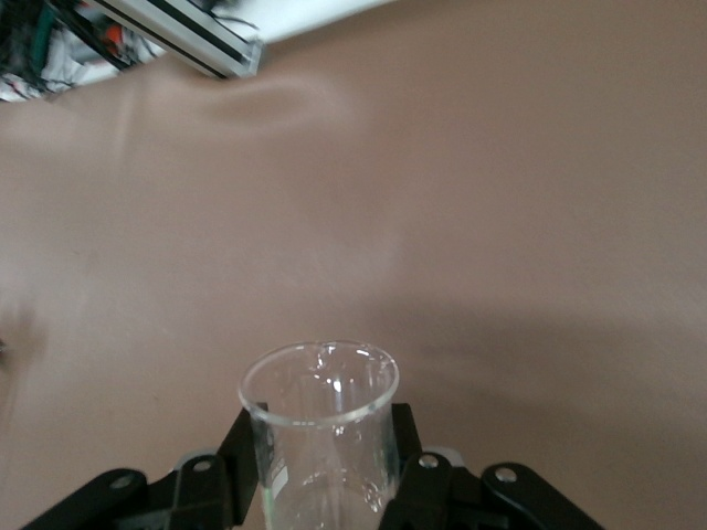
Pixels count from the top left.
[request] Next: depth of the surface at [108, 239] minus depth of the surface at [282, 178].
[reply] 6.9 in
[request] Is the surface at [655, 488] nearer than 18 in to the camera or not?
[reply] yes
[request] distance from camera to the surface at [422, 467]?
[reply] 4.4 in
[request] Would you say the surface at [421, 484] or the surface at [105, 225] is farther from the camera?
[reply] the surface at [105, 225]
[request] Could you estimate how far the surface at [213, 332] is from the camera?
[reply] 17.0 in
[request] Q: distance between the surface at [213, 332] and the surface at [282, 178]?
[reply] 6.7 in
